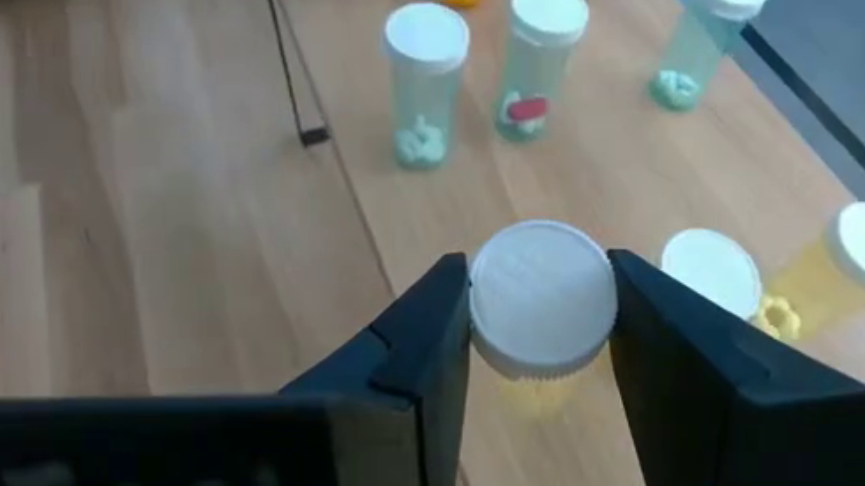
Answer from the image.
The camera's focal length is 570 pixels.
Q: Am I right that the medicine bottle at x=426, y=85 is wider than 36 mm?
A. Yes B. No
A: B
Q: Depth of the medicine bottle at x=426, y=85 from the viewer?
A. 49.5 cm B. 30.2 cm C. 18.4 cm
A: C
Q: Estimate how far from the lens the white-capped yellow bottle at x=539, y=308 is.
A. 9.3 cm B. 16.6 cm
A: A
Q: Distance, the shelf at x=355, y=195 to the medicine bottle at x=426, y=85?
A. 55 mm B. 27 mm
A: A
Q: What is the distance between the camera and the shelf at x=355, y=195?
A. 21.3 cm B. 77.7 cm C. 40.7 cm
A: A
